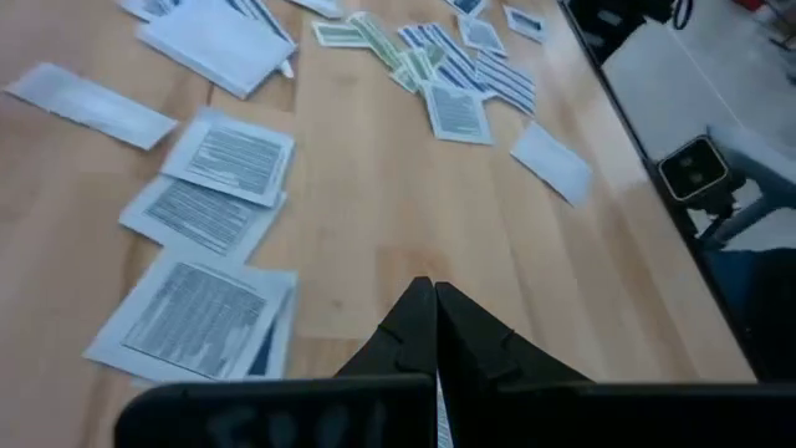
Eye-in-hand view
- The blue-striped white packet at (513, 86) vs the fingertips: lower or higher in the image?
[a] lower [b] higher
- [b] higher
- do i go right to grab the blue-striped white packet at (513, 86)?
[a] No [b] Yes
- [b] Yes
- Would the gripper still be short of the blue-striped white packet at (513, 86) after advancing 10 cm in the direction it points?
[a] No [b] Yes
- [b] Yes
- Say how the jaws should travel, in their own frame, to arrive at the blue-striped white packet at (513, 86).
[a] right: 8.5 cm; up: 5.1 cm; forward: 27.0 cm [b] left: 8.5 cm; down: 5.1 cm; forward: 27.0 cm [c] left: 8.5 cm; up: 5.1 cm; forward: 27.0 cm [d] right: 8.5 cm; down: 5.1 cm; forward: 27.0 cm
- [a] right: 8.5 cm; up: 5.1 cm; forward: 27.0 cm
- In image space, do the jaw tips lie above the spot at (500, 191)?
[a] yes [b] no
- [b] no
